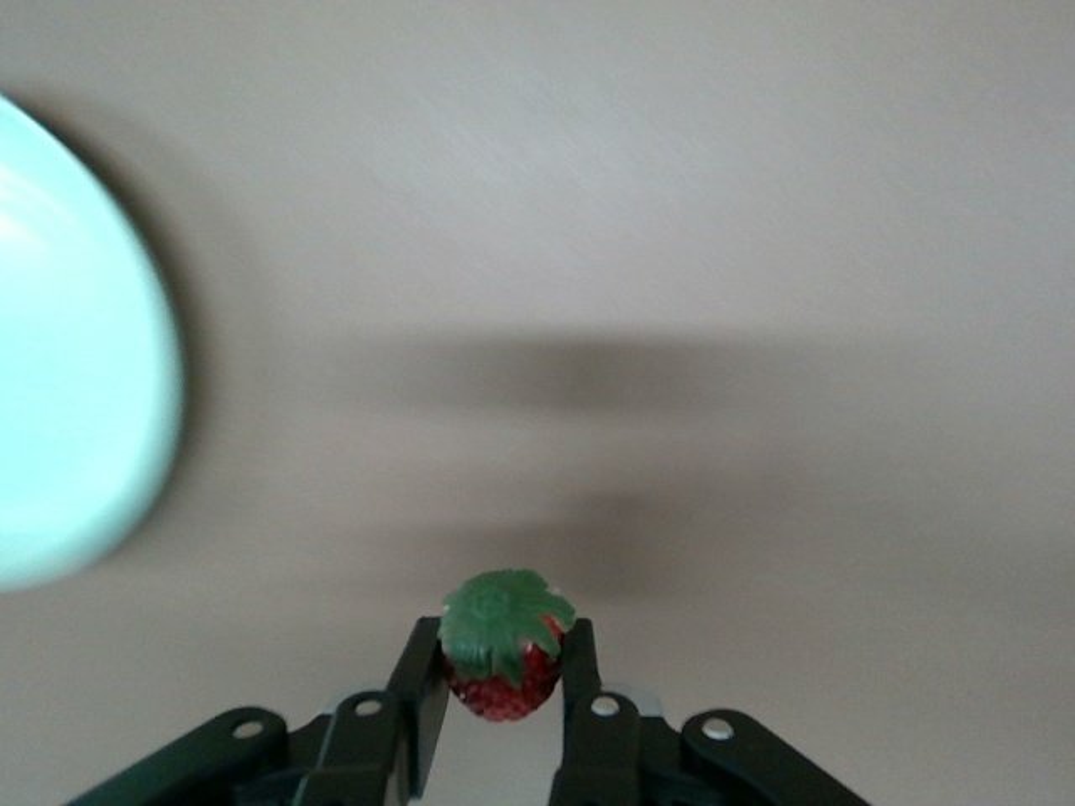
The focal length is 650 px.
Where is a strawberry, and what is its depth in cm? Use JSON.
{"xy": [506, 625], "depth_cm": 14.4}
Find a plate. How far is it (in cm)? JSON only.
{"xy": [91, 356], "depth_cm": 25.8}
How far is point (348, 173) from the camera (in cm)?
24.5
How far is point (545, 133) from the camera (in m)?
0.238
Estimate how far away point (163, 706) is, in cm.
30.4
